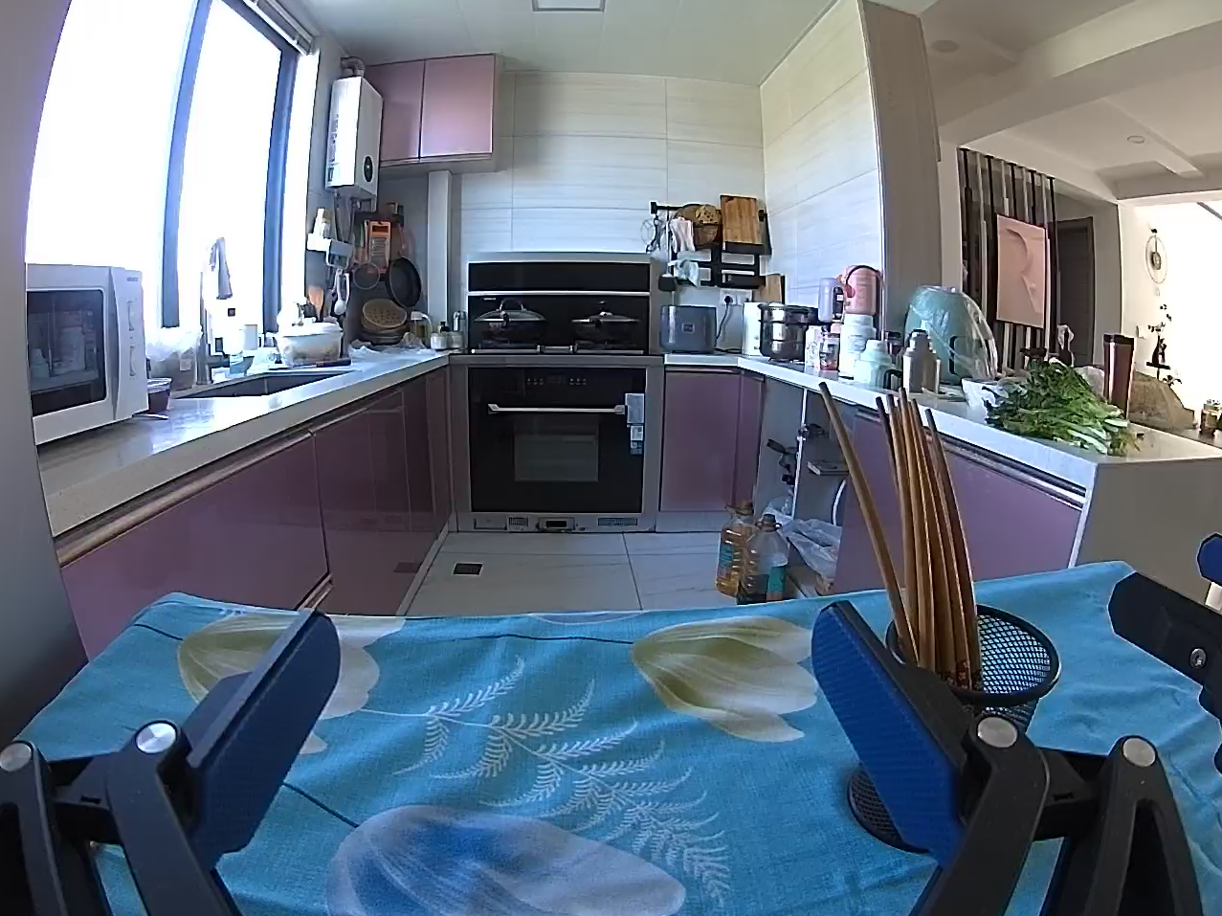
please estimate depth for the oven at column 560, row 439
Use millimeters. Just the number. 2524
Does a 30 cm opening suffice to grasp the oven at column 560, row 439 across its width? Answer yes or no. no
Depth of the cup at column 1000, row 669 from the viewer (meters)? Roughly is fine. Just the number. 0.22
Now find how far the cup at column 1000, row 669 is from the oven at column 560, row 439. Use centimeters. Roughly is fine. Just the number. 232
